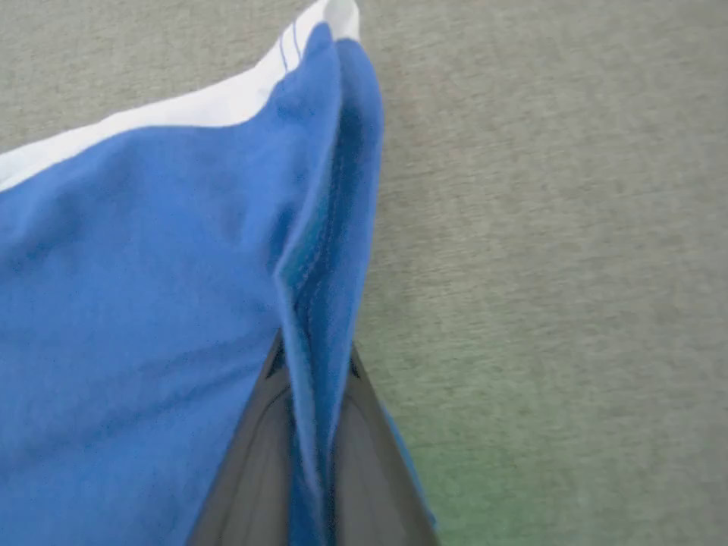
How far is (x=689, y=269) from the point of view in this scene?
0.113m

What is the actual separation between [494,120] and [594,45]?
45 millimetres

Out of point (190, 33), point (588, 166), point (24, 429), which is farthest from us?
point (190, 33)

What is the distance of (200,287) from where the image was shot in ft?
0.332

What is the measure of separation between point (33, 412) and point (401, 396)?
106 millimetres

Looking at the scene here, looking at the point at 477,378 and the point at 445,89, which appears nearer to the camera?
the point at 477,378

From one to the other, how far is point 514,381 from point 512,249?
0.038m

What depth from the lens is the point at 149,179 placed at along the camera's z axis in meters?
0.107

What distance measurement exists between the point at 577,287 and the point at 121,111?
164mm

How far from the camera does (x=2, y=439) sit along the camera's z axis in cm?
9.0

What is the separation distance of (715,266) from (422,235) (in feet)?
0.270

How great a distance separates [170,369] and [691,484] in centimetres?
14.3

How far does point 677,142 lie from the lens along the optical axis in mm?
124

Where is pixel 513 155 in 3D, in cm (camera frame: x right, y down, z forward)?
(4.5, -3.6, 12.3)

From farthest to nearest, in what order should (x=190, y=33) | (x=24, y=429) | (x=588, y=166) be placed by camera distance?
(x=190, y=33), (x=588, y=166), (x=24, y=429)

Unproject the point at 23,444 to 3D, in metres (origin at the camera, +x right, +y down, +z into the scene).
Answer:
(-0.098, 0.049, 0.090)

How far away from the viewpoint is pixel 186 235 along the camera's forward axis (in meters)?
0.104

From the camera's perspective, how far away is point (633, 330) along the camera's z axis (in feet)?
0.358

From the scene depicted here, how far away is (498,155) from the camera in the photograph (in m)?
0.123

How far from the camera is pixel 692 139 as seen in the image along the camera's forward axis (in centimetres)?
12.4

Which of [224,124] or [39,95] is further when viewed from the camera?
[39,95]

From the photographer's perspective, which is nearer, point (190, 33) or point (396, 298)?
point (396, 298)

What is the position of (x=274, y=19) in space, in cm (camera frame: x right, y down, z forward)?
(-3.4, -9.6, 14.3)
